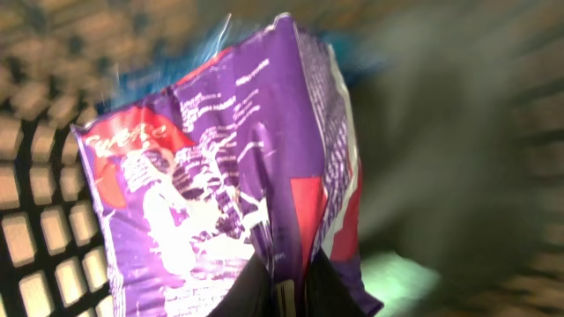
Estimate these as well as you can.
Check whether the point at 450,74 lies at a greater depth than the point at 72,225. yep
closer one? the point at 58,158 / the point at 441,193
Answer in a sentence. Depth-wise, of the point at 58,158 and the point at 441,193, the nearer is the point at 58,158.
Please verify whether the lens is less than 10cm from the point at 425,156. nope
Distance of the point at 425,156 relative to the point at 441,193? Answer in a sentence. The segment joining the point at 441,193 and the point at 425,156 has a length of 3.5cm.
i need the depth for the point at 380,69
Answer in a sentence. From the lens, the point at 380,69 is about 25.5cm away.
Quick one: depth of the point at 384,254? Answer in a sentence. The camera is separated from the point at 384,254 by 24.4cm.
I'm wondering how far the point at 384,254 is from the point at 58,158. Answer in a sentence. The point at 384,254 lies at a distance from the point at 58,158 of about 26.7cm.
